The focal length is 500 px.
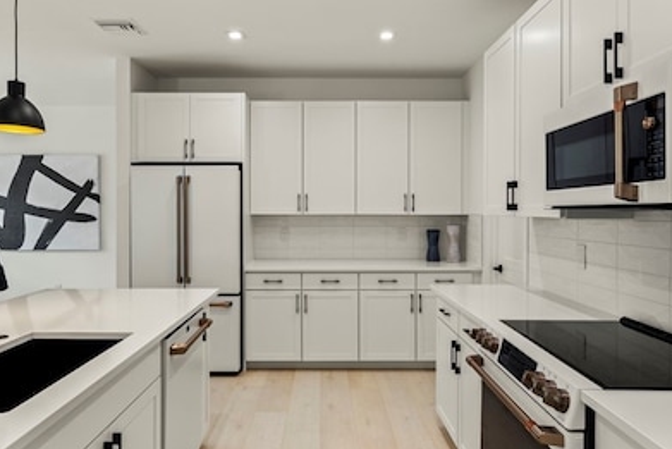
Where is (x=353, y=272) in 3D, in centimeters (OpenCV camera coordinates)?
(14, 40, 426)

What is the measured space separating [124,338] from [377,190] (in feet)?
9.78

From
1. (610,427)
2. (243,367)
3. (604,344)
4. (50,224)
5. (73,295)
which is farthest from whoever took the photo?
(50,224)

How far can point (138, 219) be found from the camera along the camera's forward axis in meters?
4.13

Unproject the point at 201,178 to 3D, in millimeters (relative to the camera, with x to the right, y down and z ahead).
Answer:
(-1119, -388, 4143)

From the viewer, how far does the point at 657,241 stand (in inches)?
80.4

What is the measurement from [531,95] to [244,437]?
98.6 inches

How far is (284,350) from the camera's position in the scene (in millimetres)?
4281

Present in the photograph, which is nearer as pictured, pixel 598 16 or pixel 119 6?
pixel 598 16

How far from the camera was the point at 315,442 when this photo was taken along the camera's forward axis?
119 inches

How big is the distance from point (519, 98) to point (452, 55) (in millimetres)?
1803

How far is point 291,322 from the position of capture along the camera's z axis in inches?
168

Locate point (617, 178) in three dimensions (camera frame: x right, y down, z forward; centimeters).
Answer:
(86, -14, 156)

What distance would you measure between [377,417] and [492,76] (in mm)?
2293

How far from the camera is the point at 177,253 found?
161 inches

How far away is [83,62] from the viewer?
4.30m

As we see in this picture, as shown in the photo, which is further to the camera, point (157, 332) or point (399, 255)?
point (399, 255)

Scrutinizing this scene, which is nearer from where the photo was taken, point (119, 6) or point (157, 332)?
point (157, 332)

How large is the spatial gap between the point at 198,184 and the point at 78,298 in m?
1.68

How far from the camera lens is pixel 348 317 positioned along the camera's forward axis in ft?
14.0

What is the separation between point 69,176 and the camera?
5.94 metres

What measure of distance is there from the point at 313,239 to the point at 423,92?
5.81 feet

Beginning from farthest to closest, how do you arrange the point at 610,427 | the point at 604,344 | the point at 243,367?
the point at 243,367 → the point at 604,344 → the point at 610,427
